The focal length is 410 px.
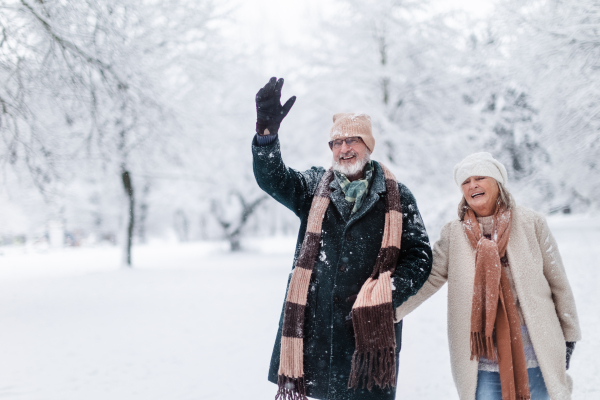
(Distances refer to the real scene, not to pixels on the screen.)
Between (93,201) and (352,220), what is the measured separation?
2788cm

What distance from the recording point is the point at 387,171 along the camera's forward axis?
220cm

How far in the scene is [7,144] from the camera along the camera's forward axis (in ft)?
15.0

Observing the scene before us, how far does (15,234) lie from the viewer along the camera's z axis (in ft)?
32.9

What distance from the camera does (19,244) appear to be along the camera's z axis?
1131 centimetres

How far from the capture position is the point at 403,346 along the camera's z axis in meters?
4.74

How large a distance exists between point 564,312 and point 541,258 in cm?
28

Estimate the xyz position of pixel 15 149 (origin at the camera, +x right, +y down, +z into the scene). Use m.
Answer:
(-3.18, -0.56, 4.57)

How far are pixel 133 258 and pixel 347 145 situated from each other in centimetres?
1512

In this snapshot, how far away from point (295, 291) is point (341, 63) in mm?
9108

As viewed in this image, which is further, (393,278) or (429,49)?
(429,49)

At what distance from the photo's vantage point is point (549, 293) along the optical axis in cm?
204

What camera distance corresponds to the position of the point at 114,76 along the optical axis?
4.58 m

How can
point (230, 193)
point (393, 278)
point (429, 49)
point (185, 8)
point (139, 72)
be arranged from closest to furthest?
point (393, 278) < point (139, 72) < point (185, 8) < point (429, 49) < point (230, 193)

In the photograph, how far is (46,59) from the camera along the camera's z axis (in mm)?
4227

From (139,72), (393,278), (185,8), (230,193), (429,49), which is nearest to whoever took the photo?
(393,278)

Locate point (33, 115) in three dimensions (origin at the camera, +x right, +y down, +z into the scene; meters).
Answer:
(-2.96, -0.94, 4.55)

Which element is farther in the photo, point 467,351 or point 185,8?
point 185,8

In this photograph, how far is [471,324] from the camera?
6.65ft

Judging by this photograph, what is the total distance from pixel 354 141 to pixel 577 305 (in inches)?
219

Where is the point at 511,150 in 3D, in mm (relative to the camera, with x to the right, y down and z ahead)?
(8298, -1942, 16062)

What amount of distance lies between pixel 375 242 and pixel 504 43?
6.55 m
